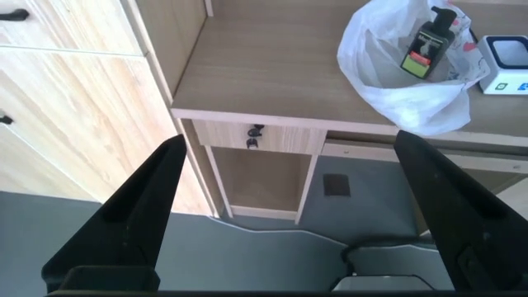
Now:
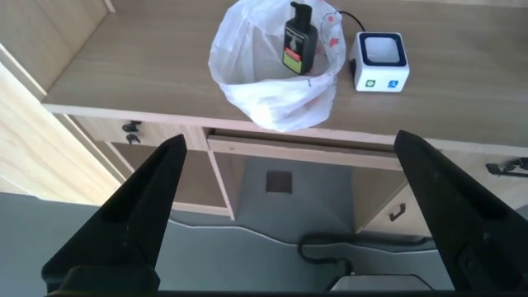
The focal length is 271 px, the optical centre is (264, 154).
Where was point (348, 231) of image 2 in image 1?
[412, 234]
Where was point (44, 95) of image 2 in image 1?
[171, 100]
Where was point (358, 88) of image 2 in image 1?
[486, 91]
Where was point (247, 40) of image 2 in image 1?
[361, 44]
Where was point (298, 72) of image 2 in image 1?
[420, 76]
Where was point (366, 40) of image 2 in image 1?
[494, 43]
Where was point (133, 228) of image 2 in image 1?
on the gripper
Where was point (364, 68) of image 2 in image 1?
[499, 71]
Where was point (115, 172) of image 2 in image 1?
[200, 178]
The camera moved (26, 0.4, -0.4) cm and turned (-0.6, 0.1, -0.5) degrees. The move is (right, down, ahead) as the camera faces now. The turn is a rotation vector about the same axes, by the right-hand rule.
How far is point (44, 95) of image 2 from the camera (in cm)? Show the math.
Same point in image 1: (171, 100)
Lens distortion: small
Corrected for the turn = (171, 100) rotated by (0.6, -0.1, 0.5) degrees = (171, 96)
Parallax in x = 171 − 44 = 127 px
Pixels from centre = 171 − 264 = -93 px
Depth = (focal length × move right − pixels from centre × move ahead) ÷ parallax = (271 × 26 − (-93) × (-0.4)) ÷ 127 = (7046 − 37.2) ÷ 127 = 7008.8 ÷ 127 = 55.2 cm
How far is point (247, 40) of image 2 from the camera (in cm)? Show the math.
Same point in image 1: (361, 44)
Lens distortion: small
Corrected for the turn = (361, 44) rotated by (0.6, -0.1, 0.5) degrees = (362, 42)
Parallax in x = 362 − 247 = 115 px
Pixels from centre = 362 − 264 = 98 px
Depth = (focal length × move right − pixels from centre × move ahead) ÷ parallax = (271 × 26 − 98 × (-0.4)) ÷ 115 = (7046 − (-39.2)) ÷ 115 = 7085.2 ÷ 115 = 61.6 cm
